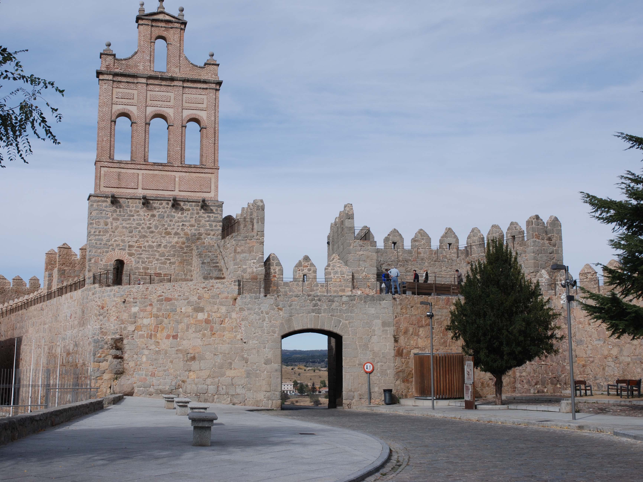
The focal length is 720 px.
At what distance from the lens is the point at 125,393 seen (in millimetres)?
21972

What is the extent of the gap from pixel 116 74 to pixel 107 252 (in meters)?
6.93

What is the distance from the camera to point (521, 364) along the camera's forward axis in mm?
20371

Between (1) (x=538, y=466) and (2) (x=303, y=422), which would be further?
(2) (x=303, y=422)

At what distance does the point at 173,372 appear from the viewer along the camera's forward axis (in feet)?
71.5

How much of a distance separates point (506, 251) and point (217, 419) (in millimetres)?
10240

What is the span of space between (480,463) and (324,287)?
47.3ft

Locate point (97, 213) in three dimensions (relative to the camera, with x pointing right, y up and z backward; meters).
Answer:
(-8.17, 1.02, -26.07)

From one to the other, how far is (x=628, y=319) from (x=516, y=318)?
388 centimetres

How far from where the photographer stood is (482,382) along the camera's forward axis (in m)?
23.7

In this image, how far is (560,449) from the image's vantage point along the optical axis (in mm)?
10610

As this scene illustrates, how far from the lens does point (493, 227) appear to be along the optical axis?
26843 millimetres

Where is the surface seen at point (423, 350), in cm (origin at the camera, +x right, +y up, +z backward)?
(326, -352, -2297)

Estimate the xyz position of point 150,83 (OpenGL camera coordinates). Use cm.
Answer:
(-667, 613, -2789)

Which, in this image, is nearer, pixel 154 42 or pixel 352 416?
pixel 352 416

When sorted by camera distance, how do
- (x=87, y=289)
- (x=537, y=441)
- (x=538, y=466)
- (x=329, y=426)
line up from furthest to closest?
(x=87, y=289), (x=329, y=426), (x=537, y=441), (x=538, y=466)

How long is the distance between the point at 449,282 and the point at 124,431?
60.9ft

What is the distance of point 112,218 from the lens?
2621 cm

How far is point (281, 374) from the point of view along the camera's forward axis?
72.5 ft

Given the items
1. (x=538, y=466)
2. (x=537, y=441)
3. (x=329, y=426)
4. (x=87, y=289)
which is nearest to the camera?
(x=538, y=466)

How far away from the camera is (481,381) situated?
23.7 meters

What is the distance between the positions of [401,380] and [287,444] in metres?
12.5

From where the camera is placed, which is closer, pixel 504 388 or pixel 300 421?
pixel 300 421
